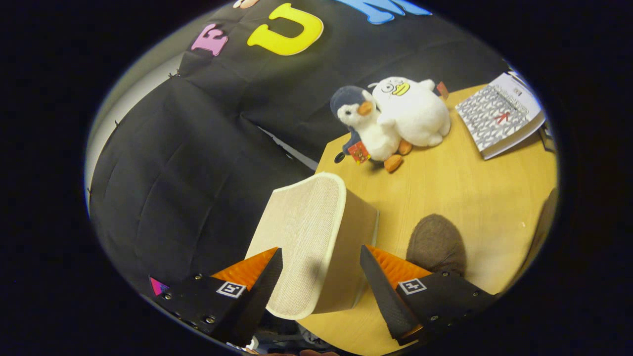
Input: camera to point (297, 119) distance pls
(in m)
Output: 0.782 m
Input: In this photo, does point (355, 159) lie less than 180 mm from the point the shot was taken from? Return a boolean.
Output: false
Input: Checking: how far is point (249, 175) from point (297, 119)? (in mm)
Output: 443 mm
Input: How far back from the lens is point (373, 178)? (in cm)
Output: 41.3 cm
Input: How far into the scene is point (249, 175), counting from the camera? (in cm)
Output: 86.9 cm
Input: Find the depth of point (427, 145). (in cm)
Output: 29.8 cm
